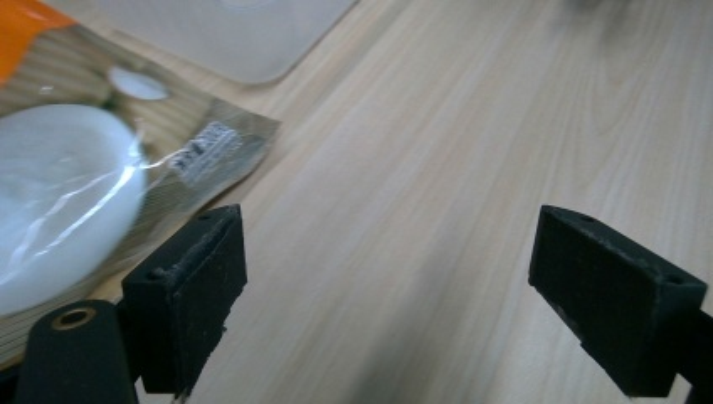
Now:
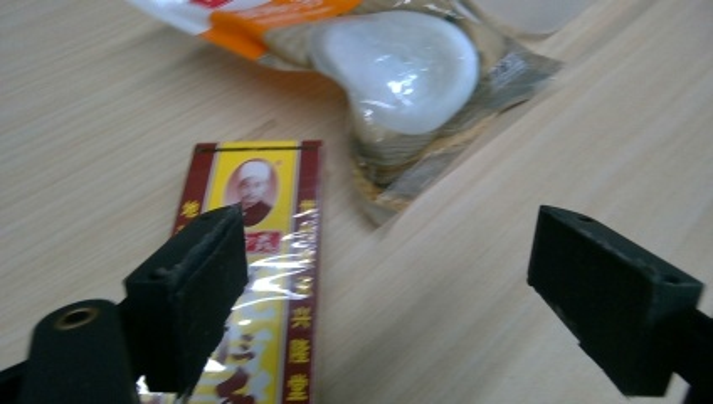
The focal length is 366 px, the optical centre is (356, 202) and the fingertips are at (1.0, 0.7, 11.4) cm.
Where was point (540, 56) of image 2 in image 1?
[258, 115]
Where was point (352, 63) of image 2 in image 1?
out of view
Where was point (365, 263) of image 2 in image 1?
out of view
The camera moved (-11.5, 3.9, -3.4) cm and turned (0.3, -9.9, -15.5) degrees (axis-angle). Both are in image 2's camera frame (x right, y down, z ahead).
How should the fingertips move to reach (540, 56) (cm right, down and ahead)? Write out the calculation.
Same point in image 1: (258, 115)
Lens distortion: small
Without the rotation = (258, 115) rotated by (-0.3, 9.9, 15.5) degrees = (348, 105)
Shift in x = 348 - 540 = -192 px
Pixels from centre = 348 - 356 = -8 px
Depth = (focal length · move right - pixels from centre · move ahead) / shift = (366 · (-11.5) - (-8) · (-3.4)) / (-192) = (-4209 - 27.2) / (-192) = -4236.2 / (-192) = 22.1 cm
Right of the camera = (x - centre x) · depth / focal length = (540 - 356) · 22.1 / 366 = 11.1 cm
Down from the camera = (y - centre y) · depth / focal length = (56 - 202) · 22.1 / 366 = -8.8 cm
From the fingertips = (right, down, depth) - fingertips = (11.1, -8.8, 22.1) - (1.0, 0.7, 11.4) = (10.1, -9.5, 10.7) cm
Between the fingers? no
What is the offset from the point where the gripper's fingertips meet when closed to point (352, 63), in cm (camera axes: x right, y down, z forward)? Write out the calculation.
Same point in image 1: out of view, so can't triangulate
Depth ≈ 16.2 cm
Right of the camera = (x - centre x) · depth / focal length = (352 - 356) · 16.2 / 366 = -0.2 cm
Down from the camera = (y - centre y) · depth / focal length = (63 - 202) · 16.2 / 366 = -6.2 cm
From the fingertips = (right, down, depth) - fingertips = (-0.2, -6.2, 16.2) - (1.0, 0.7, 11.4) = (-1.2, -6.9, 4.8) cm
Between the fingers? no
